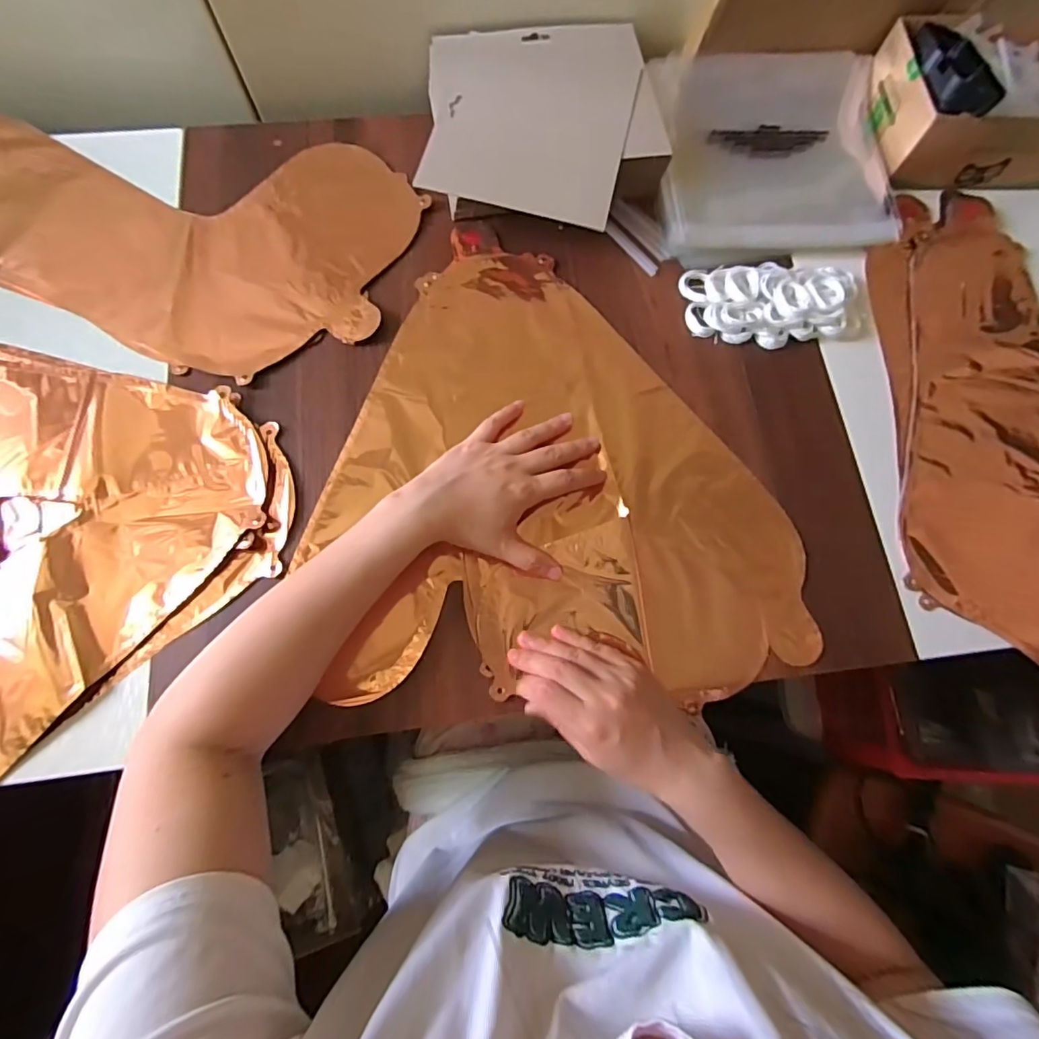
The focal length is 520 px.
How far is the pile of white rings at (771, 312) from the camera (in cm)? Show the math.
Endpoints: (684, 316), (862, 297)
Actual size ≈ 15.8 cm
Size in the image = √((862 − 684)² + (316 − 297)²) = 179 px
Depth = focal length × actual size / size in the image = 520 × 15.8 / 179 = 45.9 cm
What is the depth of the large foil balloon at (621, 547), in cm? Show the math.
Endpoints: (294, 551), (806, 551)
Actual size ≈ 42.3 cm
Size in the image = 806 − 294 = 512 px
Depth = focal length × actual size / size in the image = 520 × 42.3 / 512 = 43.0 cm
